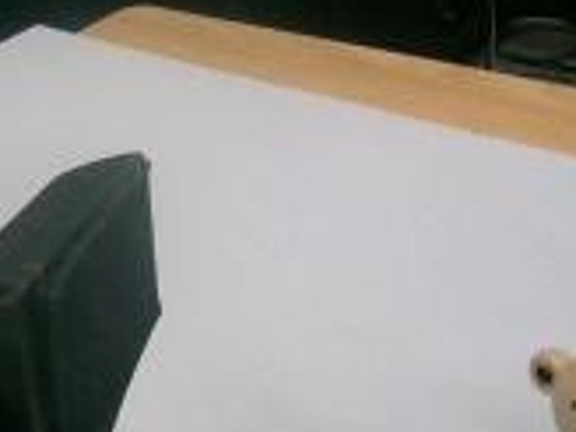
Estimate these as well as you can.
depth from camera for the surface at <201, 29>
A: 62.4 centimeters
B: 102.4 centimeters
A: 62.4 centimeters
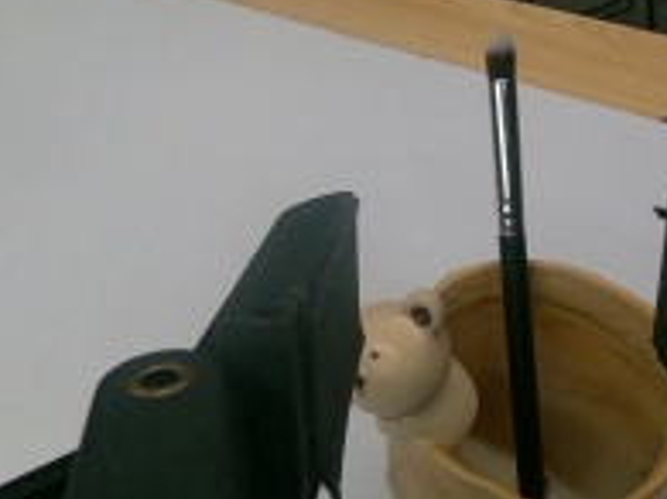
depth from camera for the surface at <422, 87>
A: 123.9 centimeters
B: 69.4 centimeters
C: 21.7 centimeters
D: 38.8 centimeters
D: 38.8 centimeters
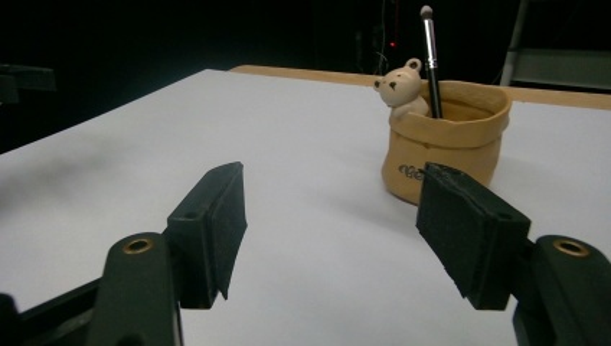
depth from camera for the thin black brush seen at <431, 59>
A: 35.0 centimeters
B: 23.9 centimeters
B: 23.9 centimeters
